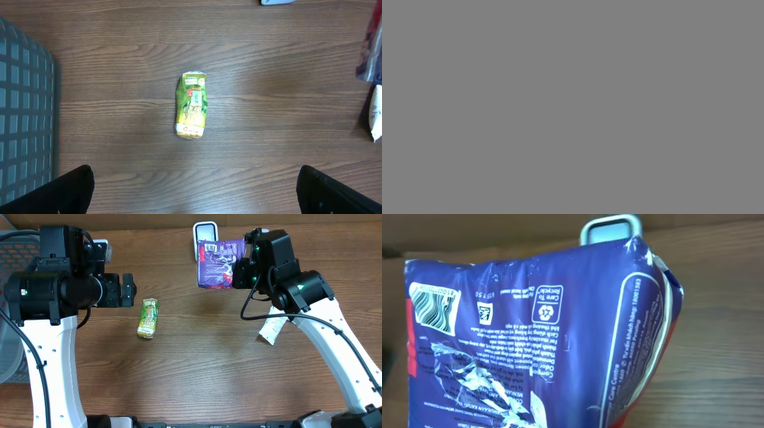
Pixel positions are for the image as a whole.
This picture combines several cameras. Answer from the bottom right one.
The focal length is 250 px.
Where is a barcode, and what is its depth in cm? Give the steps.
Pixel: (434, 305)
Opposite edges: (429, 328), (436, 286)
Size in the image = √((436 − 429)² + (328 − 286)²) = 43 px
Real size ≈ 1.8 cm
Depth = focal length × real size / size in the image = 250 × 1.8 / 43 = 10.5 cm
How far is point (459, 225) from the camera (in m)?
0.550
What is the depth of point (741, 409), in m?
0.311
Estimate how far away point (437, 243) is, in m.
0.636
